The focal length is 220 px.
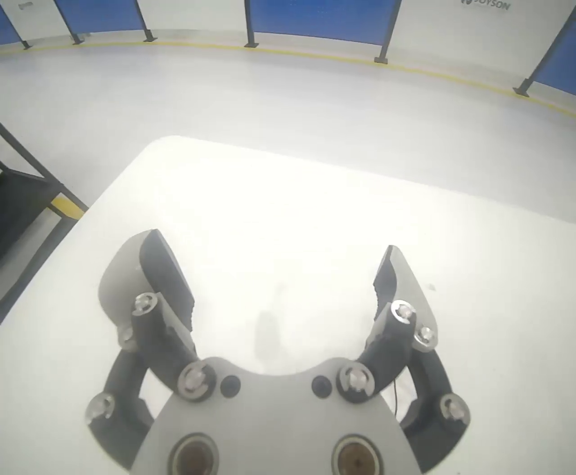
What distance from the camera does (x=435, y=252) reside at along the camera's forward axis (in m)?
0.297

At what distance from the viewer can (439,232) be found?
1.026ft

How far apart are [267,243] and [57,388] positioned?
0.303m

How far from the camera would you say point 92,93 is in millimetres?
2121

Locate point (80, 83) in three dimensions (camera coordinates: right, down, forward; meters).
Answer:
(-2.296, -1.782, 2.270)

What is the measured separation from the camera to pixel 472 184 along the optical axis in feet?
4.483

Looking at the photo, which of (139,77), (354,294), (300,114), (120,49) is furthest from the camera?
(120,49)

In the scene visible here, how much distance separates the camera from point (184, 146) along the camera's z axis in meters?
0.430

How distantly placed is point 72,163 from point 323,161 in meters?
1.902

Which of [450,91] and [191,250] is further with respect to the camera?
[450,91]

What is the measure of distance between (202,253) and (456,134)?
7.139 feet

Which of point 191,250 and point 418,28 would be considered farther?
point 418,28

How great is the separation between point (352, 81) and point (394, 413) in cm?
255.4

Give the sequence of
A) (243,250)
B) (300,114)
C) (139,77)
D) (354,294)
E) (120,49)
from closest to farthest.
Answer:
(354,294), (243,250), (300,114), (139,77), (120,49)

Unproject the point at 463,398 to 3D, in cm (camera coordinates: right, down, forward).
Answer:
(19.5, 17.0, 20.9)

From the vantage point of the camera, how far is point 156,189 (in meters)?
0.373

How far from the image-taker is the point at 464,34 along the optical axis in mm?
1831

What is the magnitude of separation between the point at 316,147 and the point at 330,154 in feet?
0.404

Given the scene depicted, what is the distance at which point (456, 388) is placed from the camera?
0.702 feet

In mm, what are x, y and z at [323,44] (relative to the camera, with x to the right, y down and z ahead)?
(492, -2149, 2296)

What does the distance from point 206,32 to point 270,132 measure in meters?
2.170

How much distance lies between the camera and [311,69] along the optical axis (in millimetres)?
2158
